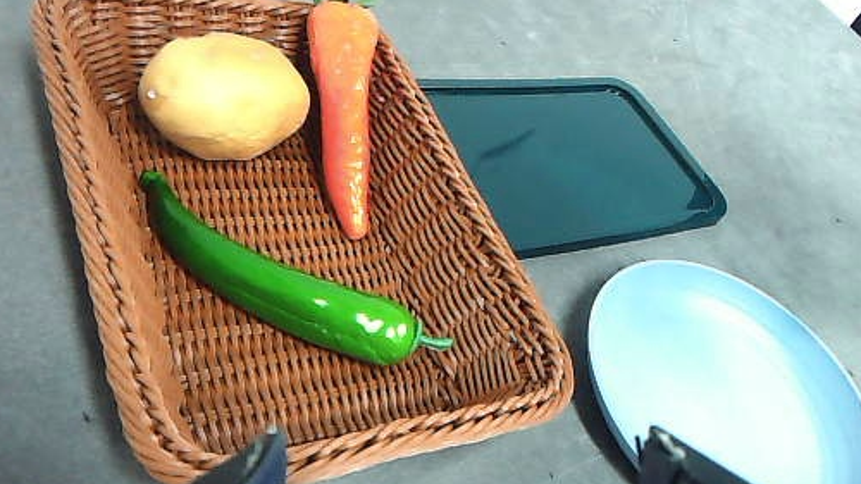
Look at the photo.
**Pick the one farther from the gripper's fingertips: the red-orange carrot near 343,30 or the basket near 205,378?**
The red-orange carrot

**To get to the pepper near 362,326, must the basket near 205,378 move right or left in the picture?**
Right

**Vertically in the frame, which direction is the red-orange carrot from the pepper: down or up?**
Up

